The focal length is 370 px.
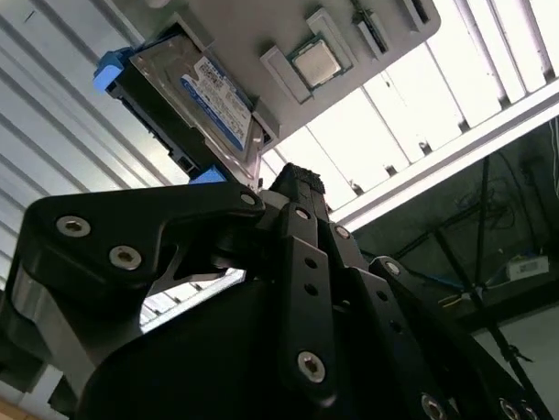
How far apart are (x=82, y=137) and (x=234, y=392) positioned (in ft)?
1.23

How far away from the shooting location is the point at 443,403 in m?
0.07

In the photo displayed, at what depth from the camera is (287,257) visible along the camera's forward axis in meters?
0.09

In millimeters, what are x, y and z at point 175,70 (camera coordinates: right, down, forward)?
(-63, -85, 218)

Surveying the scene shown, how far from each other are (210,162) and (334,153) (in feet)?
0.63

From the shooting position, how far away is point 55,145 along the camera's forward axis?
369 mm

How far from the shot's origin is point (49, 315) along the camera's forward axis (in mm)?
70

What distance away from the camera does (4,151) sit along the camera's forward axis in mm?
373

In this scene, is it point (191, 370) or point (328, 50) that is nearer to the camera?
point (191, 370)

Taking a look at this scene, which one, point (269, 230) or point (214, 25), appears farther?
point (214, 25)

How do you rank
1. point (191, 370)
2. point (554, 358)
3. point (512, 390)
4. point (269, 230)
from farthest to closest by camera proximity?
1. point (554, 358)
2. point (269, 230)
3. point (512, 390)
4. point (191, 370)

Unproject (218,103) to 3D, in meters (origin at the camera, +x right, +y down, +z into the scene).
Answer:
(-0.042, -0.074, 0.251)

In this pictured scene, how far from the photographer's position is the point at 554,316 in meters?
1.57

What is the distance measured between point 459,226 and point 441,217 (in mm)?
75

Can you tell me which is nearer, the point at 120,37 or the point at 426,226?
the point at 120,37

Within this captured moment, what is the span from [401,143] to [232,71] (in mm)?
180

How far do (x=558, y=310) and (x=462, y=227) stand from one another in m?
0.66

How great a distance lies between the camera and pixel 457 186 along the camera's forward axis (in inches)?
51.89

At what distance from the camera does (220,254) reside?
107mm

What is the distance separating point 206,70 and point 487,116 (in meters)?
0.27

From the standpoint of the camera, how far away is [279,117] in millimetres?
343

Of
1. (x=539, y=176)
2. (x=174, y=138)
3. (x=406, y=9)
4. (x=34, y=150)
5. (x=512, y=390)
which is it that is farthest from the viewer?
(x=539, y=176)

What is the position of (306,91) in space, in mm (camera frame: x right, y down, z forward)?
(24, -105, 323)
